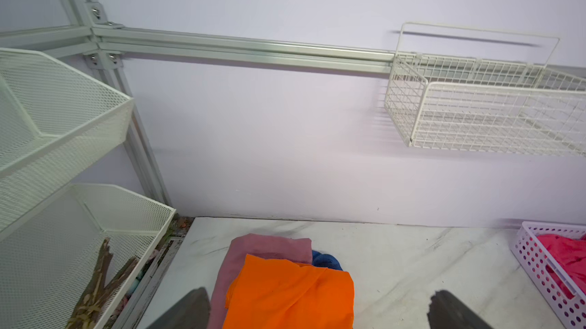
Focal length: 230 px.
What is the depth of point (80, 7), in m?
0.343
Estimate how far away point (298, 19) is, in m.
0.373
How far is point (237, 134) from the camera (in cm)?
48.2
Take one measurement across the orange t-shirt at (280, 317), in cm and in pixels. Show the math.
Real size ≈ 20.4 cm
Edges: (226, 317), (353, 317)
Size in the image = 353 − 226 = 127 px
